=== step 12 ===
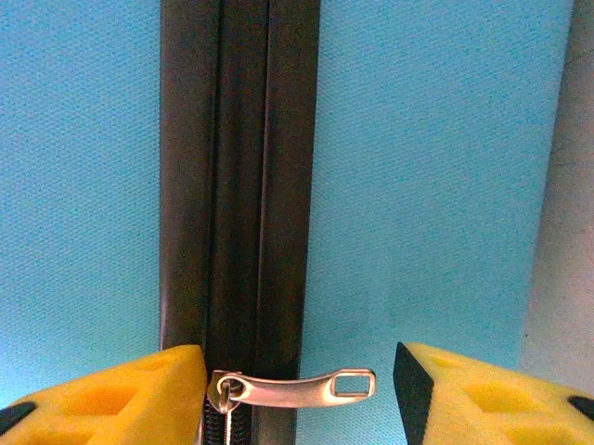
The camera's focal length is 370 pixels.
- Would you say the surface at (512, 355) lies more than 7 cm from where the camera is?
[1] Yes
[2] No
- 1
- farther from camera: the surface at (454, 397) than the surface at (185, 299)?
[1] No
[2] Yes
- 1
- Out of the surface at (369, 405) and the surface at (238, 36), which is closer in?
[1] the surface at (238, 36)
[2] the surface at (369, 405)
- 1
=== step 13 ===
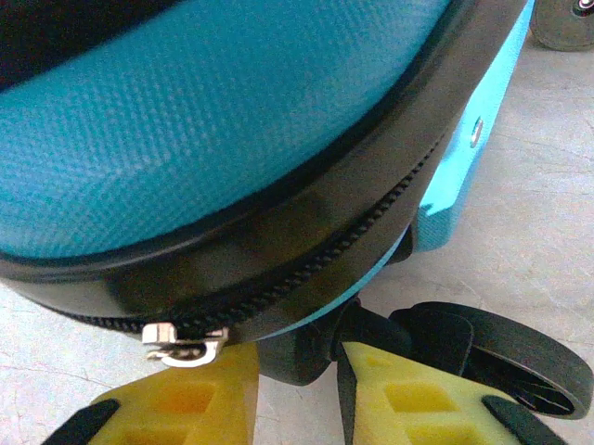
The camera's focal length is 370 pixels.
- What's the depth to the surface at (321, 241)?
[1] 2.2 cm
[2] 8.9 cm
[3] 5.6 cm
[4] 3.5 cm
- 3
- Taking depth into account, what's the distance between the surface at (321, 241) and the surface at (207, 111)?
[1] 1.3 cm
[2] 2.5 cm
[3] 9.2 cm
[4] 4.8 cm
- 2
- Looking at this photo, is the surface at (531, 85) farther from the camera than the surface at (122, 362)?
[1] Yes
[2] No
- 1
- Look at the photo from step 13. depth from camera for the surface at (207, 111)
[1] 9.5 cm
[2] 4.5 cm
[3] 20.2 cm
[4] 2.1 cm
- 2
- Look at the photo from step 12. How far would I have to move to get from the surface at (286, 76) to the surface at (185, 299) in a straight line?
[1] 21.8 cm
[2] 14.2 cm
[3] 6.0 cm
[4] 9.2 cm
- 3
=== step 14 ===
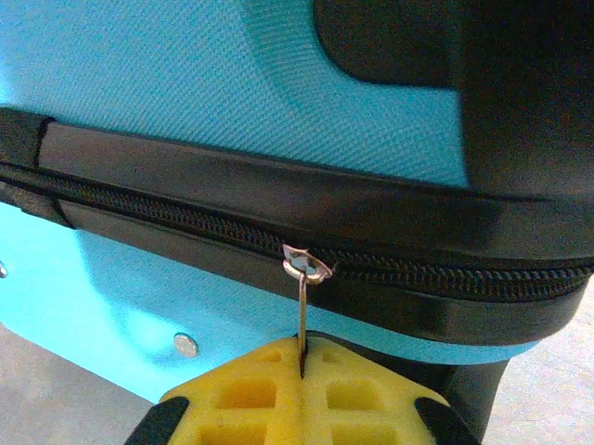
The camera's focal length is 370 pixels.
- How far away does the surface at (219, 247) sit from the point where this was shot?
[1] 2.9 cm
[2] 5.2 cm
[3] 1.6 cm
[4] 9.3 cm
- 4
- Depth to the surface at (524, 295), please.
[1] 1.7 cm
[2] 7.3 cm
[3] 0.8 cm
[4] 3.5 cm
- 2
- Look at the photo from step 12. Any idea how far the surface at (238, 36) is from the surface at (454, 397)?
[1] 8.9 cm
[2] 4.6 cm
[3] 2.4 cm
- 1
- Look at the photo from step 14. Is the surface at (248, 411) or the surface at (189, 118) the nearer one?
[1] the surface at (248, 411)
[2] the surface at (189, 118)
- 1
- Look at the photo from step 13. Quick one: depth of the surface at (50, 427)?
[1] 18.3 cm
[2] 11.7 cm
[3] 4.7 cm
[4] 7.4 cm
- 1
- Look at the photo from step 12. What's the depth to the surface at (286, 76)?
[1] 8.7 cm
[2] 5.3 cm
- 1
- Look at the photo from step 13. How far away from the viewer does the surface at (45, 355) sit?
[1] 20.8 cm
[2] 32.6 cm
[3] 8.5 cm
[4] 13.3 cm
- 1
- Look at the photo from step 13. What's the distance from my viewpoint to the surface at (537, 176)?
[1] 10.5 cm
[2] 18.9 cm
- 2
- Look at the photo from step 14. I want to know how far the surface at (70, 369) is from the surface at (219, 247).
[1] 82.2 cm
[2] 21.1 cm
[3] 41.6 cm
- 2
